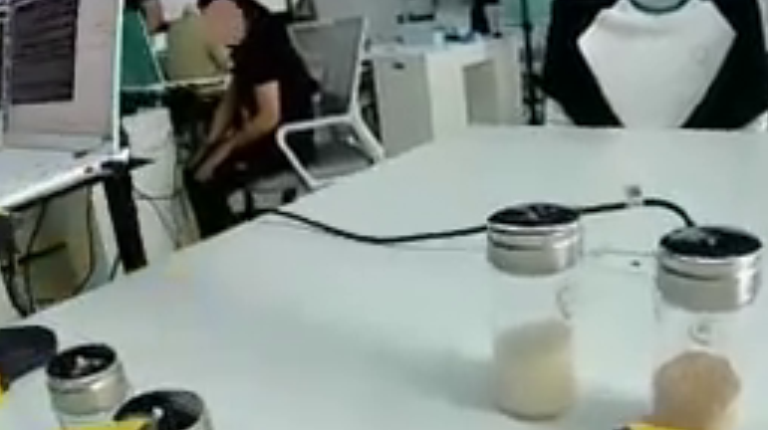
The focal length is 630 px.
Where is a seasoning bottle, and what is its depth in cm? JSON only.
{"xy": [533, 243], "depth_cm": 32.2}
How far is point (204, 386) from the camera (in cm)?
42.0
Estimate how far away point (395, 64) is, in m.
3.573
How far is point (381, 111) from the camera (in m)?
3.682
